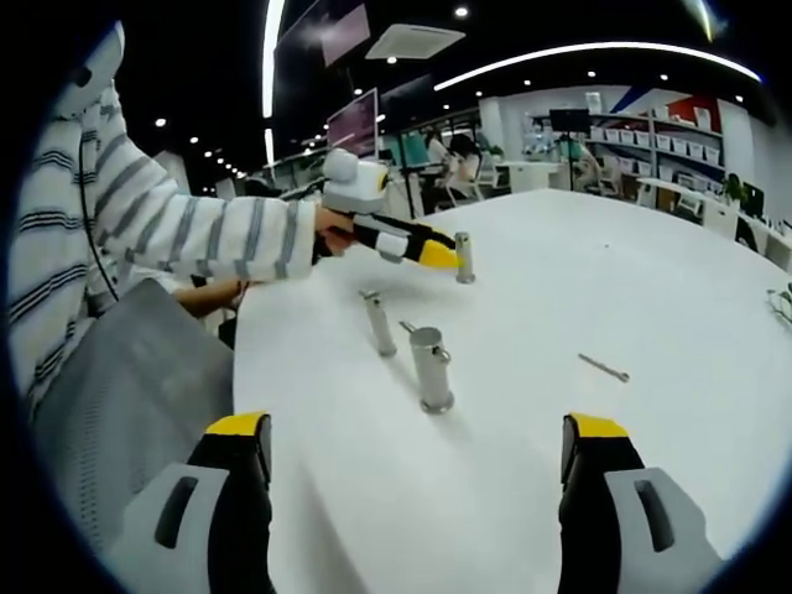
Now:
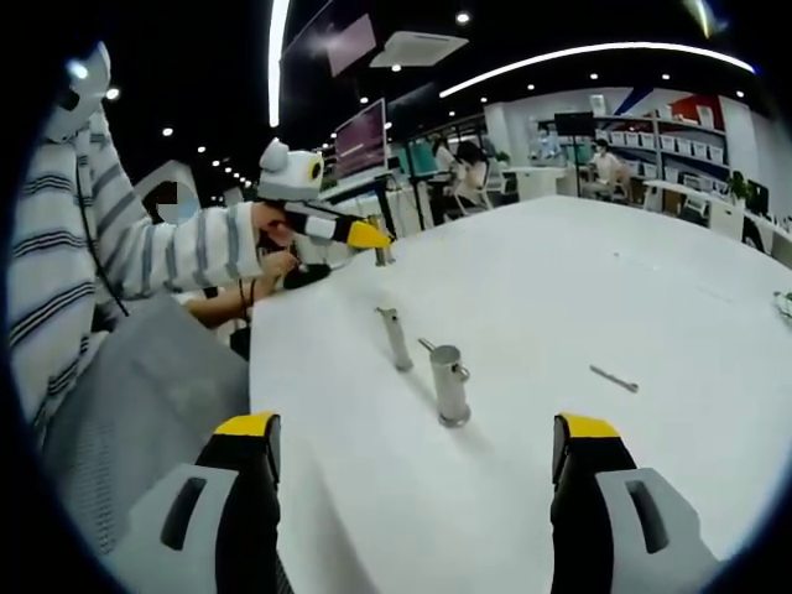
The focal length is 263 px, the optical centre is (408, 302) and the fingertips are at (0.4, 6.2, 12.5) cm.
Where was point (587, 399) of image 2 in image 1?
[575, 388]
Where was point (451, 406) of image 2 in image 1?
[433, 392]
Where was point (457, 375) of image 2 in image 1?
[437, 357]
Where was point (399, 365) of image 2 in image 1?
[382, 351]
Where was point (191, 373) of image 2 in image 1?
[178, 363]
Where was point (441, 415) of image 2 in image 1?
[423, 401]
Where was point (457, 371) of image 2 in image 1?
[437, 354]
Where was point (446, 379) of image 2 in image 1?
[427, 363]
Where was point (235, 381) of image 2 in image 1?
[220, 370]
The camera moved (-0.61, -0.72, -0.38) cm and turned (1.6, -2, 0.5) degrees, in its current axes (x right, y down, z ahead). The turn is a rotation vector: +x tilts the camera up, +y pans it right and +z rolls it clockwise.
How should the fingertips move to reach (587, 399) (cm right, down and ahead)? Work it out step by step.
Same point in image 1: (575, 388)
Lens distortion: too large to triangulate
Estimated depth ≈ 16.2 cm
Right of the camera ≈ 14.1 cm
Down from the camera ≈ 7.6 cm
Offset = (right, down, depth) − fingertips = (14.1, 7.6, 16.2) − (0.4, 6.2, 12.5) = (13.7, 1.4, 3.7) cm
If I closed now, would that point be between the fingertips? no
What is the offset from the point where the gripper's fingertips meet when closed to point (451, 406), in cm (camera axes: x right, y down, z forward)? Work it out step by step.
Same point in image 1: (433, 392)
Lens distortion: small
Corrected for the turn = (433, 392) rotated by (-1.6, 2, -0.5) degrees = (443, 400)
Shift in x = 443 − 451 = -8 px, too small to triangulate
Estimated depth ≈ 17.0 cm
Right of the camera ≈ 2.9 cm
Down from the camera ≈ 7.2 cm
Offset = (right, down, depth) − fingertips = (2.9, 7.2, 17.0) − (0.4, 6.2, 12.5) = (2.5, 1.0, 4.5) cm
If I closed now, would that point be between the fingertips? no
